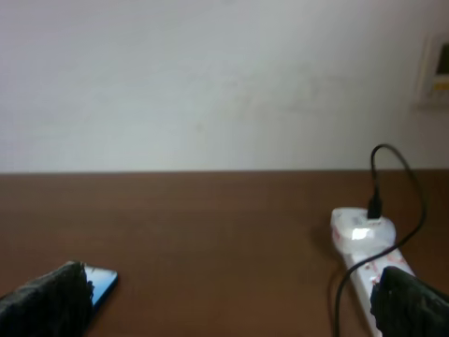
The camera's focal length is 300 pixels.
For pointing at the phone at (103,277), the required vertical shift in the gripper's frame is down.
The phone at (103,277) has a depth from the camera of 37 cm.
